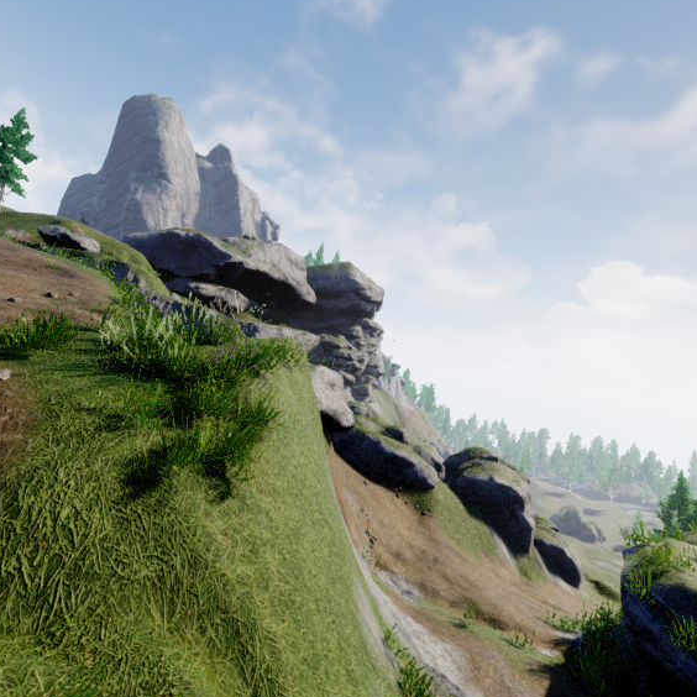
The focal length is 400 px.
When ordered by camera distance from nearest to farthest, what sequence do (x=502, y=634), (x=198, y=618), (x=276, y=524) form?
(x=198, y=618) → (x=276, y=524) → (x=502, y=634)

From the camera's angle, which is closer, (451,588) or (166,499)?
(166,499)

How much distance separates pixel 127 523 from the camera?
4.29 m

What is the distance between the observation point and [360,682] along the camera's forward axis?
5.98 metres

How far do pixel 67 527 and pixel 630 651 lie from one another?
13.5 meters

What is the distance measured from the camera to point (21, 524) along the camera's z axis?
3.72 metres

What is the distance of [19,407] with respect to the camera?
186 inches

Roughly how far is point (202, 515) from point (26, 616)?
171 cm

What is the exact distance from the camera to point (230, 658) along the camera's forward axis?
4.23 m

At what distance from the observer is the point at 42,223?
39.2m

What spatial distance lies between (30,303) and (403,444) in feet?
64.6

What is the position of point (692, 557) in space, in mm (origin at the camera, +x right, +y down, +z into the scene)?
(10395, 6313, 11685)

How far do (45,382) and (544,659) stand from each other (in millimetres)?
14095

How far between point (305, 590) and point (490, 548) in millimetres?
20956

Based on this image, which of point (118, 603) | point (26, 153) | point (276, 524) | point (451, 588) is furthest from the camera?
point (26, 153)

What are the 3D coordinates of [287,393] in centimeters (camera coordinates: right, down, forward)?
(-147, 110, 976)

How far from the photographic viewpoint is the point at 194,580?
14.4 ft

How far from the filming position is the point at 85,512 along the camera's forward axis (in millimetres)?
4100

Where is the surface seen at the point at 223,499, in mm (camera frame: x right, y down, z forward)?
(-1611, 1955, 5236)

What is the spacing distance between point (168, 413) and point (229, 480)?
130cm

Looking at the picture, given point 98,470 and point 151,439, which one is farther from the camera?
point 151,439

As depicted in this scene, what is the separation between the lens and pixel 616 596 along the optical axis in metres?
28.7

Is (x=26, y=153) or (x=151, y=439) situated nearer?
(x=151, y=439)
